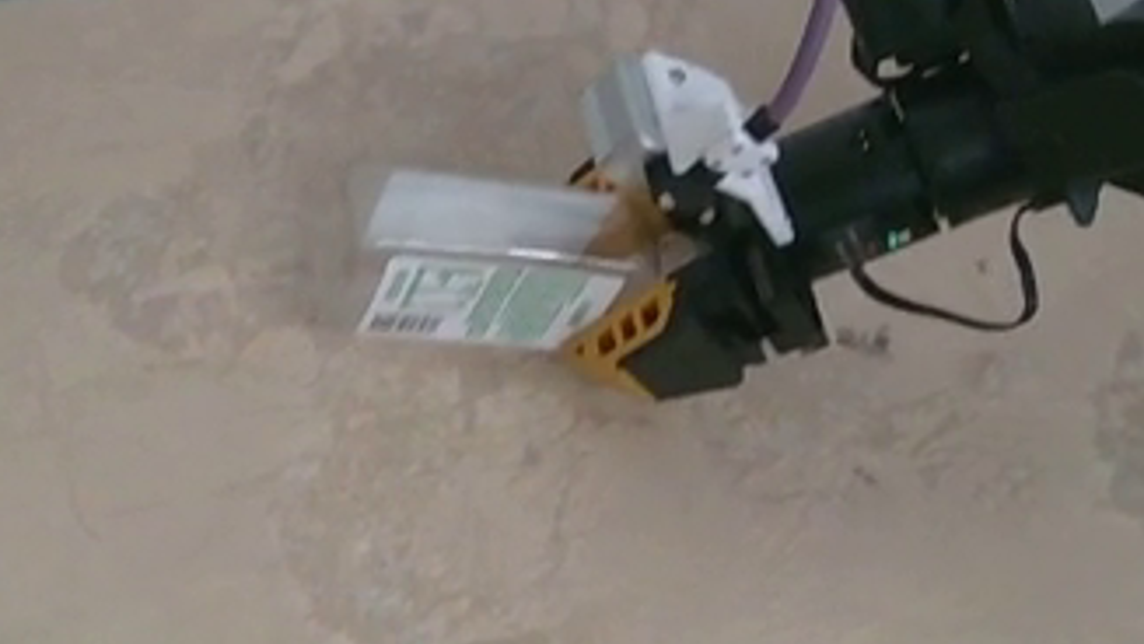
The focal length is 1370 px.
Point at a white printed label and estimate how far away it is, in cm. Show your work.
Location: (495, 302)
Edge pixels: (375, 293), (605, 311)
Apparent size = √((605 - 375)² + (311 - 293)²) = 231 px
Physical size ≈ 9.0 cm
Distance = focal length · physical size / apparent size = 1370 · 9.0 / 231 = 53.4 cm
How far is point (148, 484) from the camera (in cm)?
48.6
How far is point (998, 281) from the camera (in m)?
0.69
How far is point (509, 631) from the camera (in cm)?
49.6
